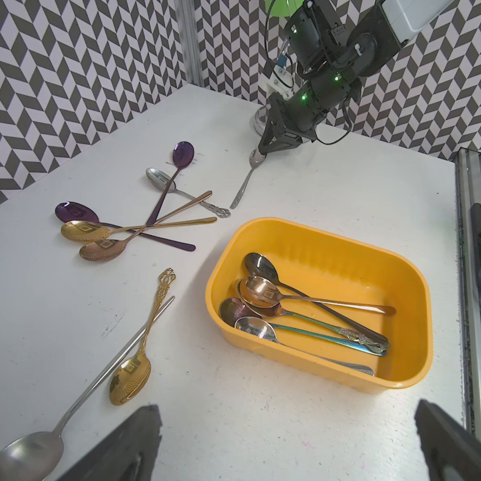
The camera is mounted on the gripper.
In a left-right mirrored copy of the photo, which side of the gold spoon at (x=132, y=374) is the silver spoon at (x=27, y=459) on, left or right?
right
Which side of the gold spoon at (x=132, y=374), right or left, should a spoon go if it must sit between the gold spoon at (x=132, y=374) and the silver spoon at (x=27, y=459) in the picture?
left
